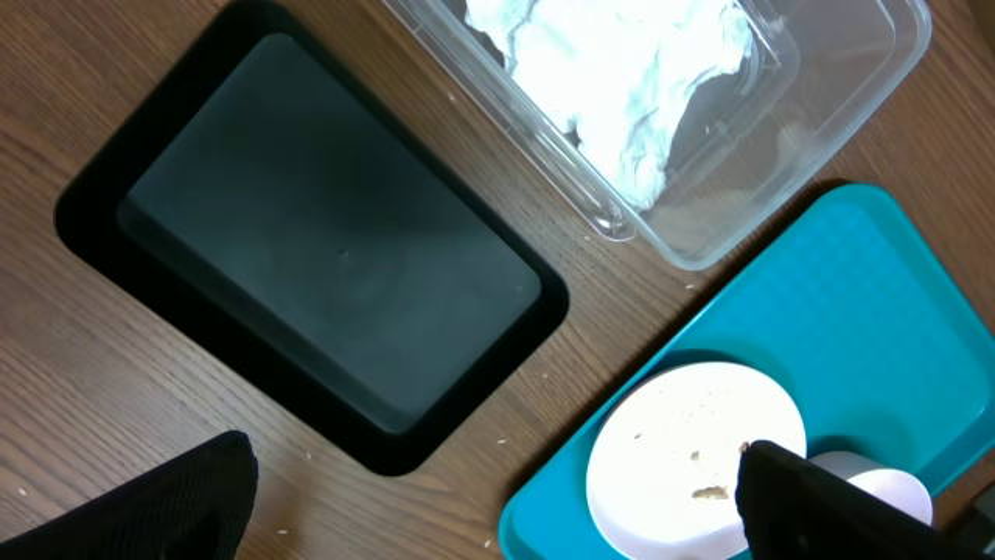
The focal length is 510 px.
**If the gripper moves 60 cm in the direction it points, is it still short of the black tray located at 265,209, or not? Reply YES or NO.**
NO

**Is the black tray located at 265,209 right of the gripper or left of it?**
Left

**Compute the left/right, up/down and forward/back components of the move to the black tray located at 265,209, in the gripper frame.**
0.16 m to the left; 0.03 m down; 0.25 m forward

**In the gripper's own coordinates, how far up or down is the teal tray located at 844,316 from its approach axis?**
0.14 m down

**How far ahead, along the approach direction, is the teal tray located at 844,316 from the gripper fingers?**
0.29 m

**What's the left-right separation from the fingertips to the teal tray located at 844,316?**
0.29 m to the right

